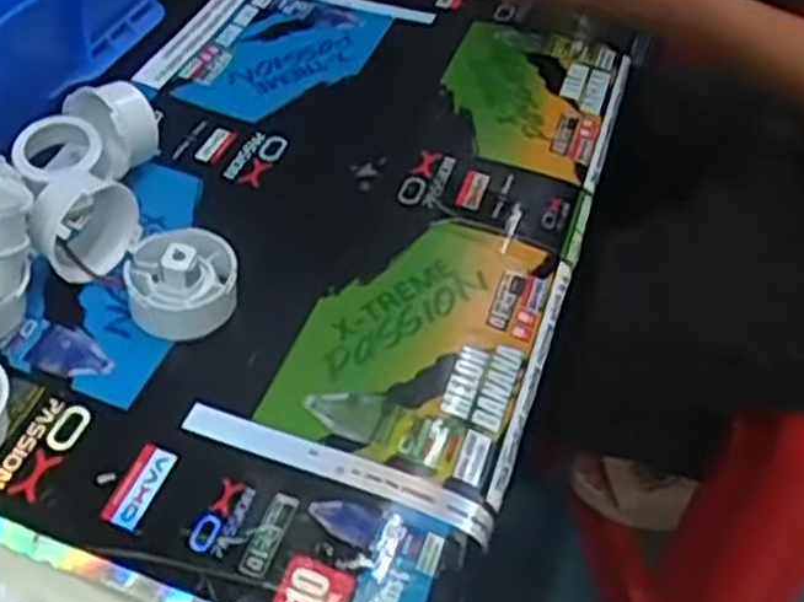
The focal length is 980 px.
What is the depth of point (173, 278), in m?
0.470
